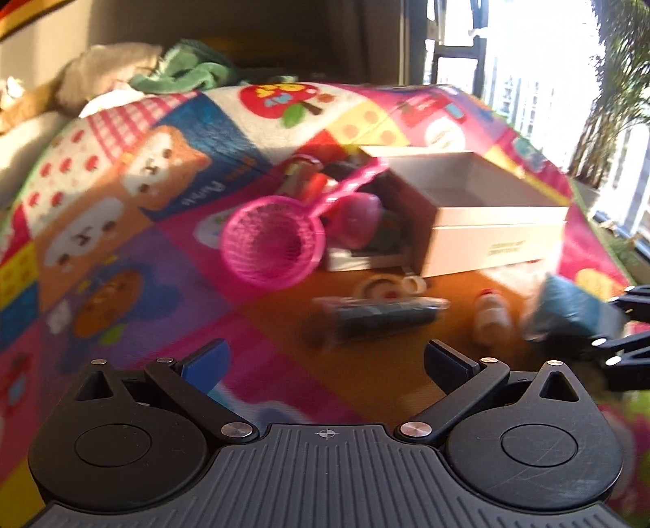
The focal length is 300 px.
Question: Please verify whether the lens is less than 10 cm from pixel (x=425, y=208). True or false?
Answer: false

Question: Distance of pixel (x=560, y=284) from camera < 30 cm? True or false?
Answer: true

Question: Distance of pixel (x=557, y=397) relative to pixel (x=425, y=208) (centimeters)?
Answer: 20.0 cm

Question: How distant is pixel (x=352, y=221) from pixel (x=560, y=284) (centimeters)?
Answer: 18.2 cm

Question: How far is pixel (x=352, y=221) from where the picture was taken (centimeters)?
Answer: 25.5 cm

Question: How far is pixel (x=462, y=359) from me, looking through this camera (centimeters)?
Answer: 10.2 cm

